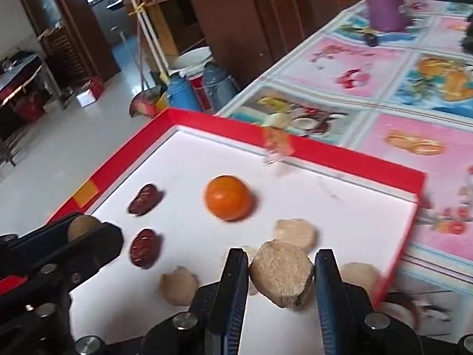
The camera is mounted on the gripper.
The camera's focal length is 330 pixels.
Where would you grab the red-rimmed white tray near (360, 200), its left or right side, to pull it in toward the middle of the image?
left
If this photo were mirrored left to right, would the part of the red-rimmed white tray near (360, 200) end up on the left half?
yes
